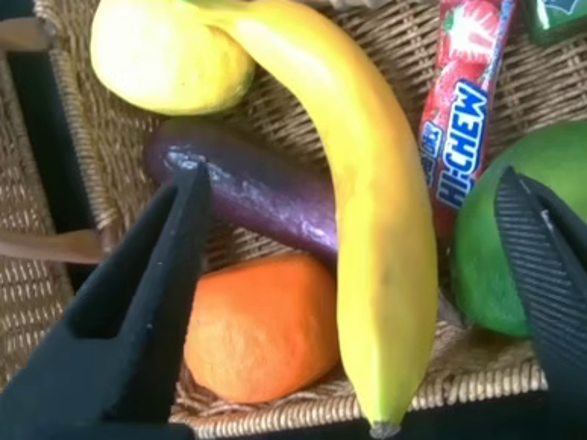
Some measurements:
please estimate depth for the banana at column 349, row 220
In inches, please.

7.0in

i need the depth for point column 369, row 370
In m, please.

0.148m

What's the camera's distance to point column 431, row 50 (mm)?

221mm

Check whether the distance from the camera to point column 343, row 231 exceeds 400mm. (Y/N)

N

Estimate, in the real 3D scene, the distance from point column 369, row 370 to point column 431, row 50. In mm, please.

148mm

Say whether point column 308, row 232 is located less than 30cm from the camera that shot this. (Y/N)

Y

